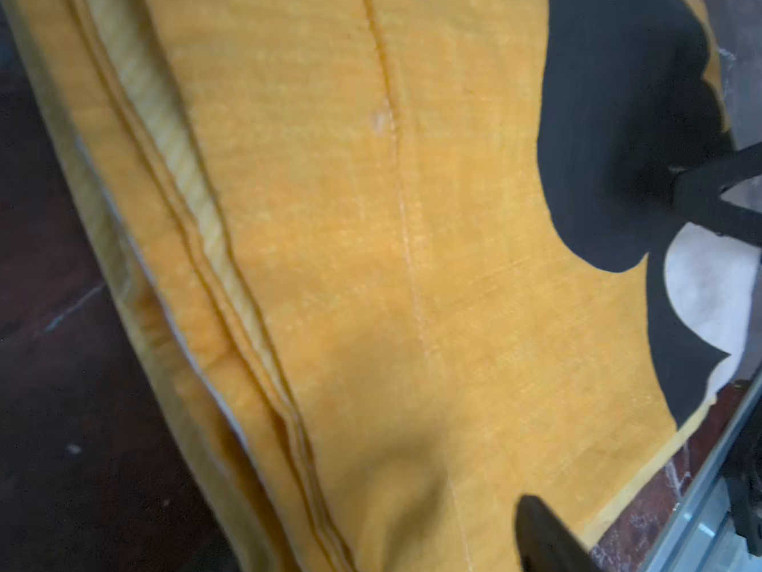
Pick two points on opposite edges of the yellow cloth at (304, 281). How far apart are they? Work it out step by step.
Physical size ≈ 12.6 cm
Edge pixels: (133, 344), (542, 194)
Size in the image = √((542 - 133)² + (344 - 194)²) = 436 px
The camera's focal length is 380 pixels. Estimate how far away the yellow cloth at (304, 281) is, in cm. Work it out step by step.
Distance from the camera = focal length × physical size / size in the image = 380 × 12.6 / 436 = 11.0 cm
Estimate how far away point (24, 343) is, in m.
0.08
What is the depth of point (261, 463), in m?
0.09
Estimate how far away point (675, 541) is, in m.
0.22
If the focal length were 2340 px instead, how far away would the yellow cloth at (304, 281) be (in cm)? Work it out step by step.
Distance from the camera = focal length × physical size / size in the image = 2340 × 12.6 / 436 = 67.6 cm
